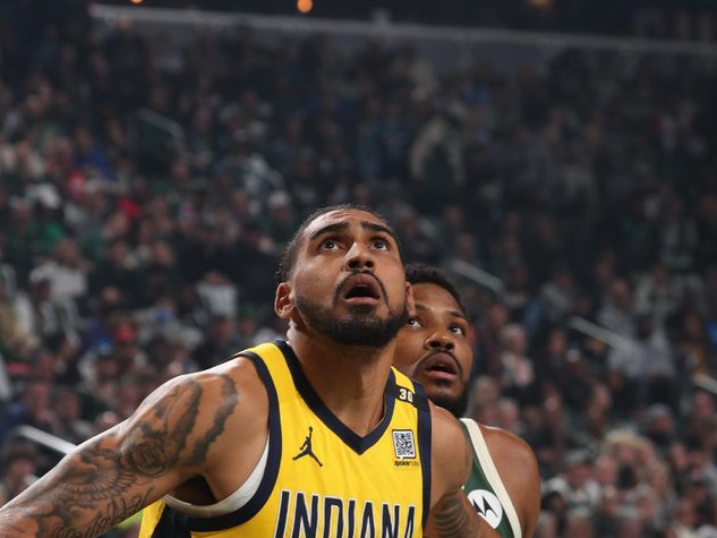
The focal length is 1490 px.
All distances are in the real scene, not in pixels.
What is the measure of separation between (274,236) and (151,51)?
3686 mm

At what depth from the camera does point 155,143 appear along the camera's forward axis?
15.5 metres

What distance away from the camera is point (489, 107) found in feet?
58.4

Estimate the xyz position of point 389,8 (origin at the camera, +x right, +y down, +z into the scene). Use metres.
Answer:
(0.41, -3.46, 19.69)

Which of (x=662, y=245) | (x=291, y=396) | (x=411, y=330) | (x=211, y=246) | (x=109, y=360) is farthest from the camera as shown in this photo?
(x=662, y=245)

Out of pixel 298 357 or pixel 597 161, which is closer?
pixel 298 357

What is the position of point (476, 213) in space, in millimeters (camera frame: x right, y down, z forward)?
(1289, -607, 16255)

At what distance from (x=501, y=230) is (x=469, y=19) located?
4226 millimetres

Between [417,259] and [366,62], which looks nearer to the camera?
[417,259]

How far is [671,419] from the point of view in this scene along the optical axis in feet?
43.0

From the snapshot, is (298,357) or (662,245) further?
(662,245)

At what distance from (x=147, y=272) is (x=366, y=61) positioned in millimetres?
6069

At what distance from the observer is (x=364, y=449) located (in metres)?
3.30

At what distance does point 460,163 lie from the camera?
55.5 feet

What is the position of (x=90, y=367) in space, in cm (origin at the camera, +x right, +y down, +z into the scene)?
(-202, 74, 1117)

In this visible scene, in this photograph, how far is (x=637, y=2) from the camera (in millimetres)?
20784

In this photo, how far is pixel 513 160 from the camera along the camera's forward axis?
17.2 meters

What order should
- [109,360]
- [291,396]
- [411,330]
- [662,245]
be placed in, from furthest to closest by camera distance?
[662,245] → [109,360] → [411,330] → [291,396]

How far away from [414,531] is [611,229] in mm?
13350

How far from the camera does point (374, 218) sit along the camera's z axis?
3.46 meters

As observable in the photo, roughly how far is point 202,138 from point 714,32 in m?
8.65

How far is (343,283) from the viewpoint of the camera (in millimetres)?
3272

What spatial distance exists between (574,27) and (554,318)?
20.2ft
